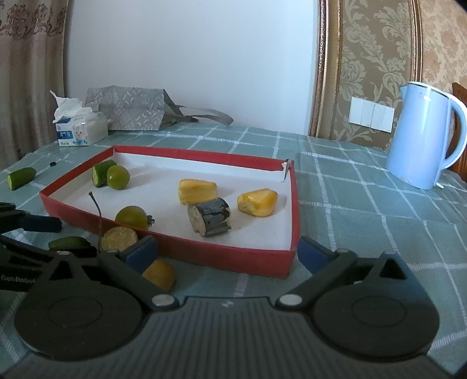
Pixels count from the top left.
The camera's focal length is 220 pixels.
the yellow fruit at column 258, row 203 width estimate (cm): 3.1
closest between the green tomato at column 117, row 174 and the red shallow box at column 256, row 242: red shallow box
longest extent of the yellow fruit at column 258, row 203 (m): 0.046
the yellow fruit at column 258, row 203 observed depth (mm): 243
